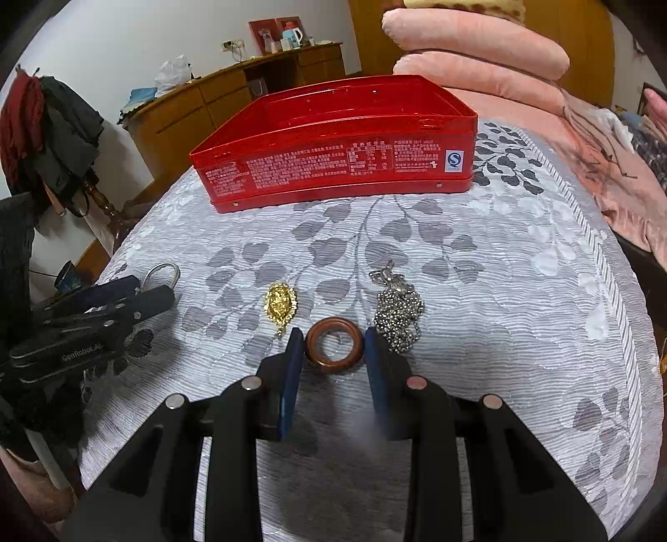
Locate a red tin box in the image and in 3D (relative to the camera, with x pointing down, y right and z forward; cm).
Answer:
(338, 163), at (-8.4, 0.3, 18.4)

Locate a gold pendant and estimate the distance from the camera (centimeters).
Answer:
[280,305], 14.7 centimeters

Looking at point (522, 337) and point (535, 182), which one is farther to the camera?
point (535, 182)

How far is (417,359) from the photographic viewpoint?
117 mm

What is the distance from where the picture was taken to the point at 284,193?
20.8 centimetres

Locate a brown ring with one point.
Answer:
[334, 347]

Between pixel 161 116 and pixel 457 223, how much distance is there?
1591 mm

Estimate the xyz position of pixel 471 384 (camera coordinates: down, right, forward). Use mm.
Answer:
(53, 66, 102)

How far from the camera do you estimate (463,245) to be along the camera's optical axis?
155 millimetres

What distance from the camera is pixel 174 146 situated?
1.157m

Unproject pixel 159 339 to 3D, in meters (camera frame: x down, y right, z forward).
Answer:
(0.047, -0.126, 0.149)

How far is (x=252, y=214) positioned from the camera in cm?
21.9

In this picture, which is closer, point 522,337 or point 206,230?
point 522,337

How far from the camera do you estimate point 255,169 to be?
19.1 centimetres

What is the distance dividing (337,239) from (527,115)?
0.766m

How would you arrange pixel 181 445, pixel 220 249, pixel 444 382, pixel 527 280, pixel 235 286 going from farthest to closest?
pixel 220 249 > pixel 235 286 > pixel 527 280 > pixel 444 382 > pixel 181 445

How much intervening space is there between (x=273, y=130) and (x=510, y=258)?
0.378 m

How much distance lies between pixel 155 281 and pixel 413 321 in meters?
0.210

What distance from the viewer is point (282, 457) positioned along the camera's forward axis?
96 millimetres

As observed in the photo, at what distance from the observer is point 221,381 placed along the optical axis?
0.124 m
